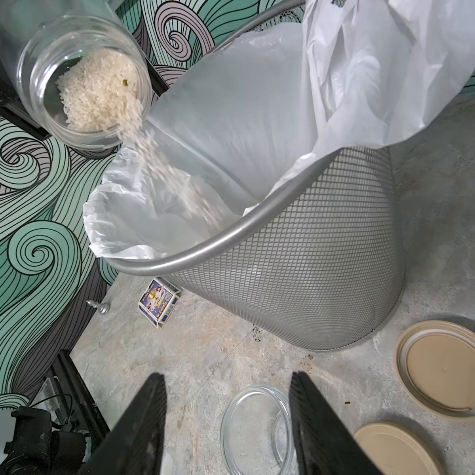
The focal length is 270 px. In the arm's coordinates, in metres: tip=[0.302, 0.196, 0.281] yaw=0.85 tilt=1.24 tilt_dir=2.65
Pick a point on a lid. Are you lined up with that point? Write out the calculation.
Lid: pixel (450, 371)
Spot straight below the gripper: (371, 450)
Error right in the image ≈ 0.092 m
Error up in the image ≈ 0.054 m
Image right, in the arm's axes = (cos(yaw), sin(yaw)) = (cos(0.85), sin(0.85)) = (0.660, 0.751)
Image up, in the arm's axes = (-sin(yaw), cos(yaw)) = (-0.751, 0.660)
Move = error right × image right + error up × image up = 0.092 × (0.660, 0.751) + 0.054 × (-0.751, 0.660) = (0.020, 0.105) m
Target = tip + move = (0.302, 0.196) + (0.020, 0.105) = (0.322, 0.301) m
Distance to move = √(0.020² + 0.105²) = 0.107 m
Lined up (within 0.02 m)? 0.107 ≥ 0.02, so no
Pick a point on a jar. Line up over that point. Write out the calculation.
Jar: pixel (44, 35)
Spot straight below the gripper: (371, 450)
Error right in the image ≈ -0.064 m
Error up in the image ≈ 0.166 m
Image right, in the arm's axes = (cos(yaw), sin(yaw)) = (cos(0.85), sin(0.85)) = (0.660, 0.751)
Image up, in the arm's axes = (-sin(yaw), cos(yaw)) = (-0.751, 0.660)
Move = error right × image right + error up × image up = -0.064 × (0.660, 0.751) + 0.166 × (-0.751, 0.660) = (-0.167, 0.061) m
Target = tip + move = (0.302, 0.196) + (-0.167, 0.061) = (0.135, 0.257) m
Distance to move = √((-0.167)² + 0.061²) = 0.178 m
Already lined up (within 0.02 m)? 0.178 ≥ 0.02, so no
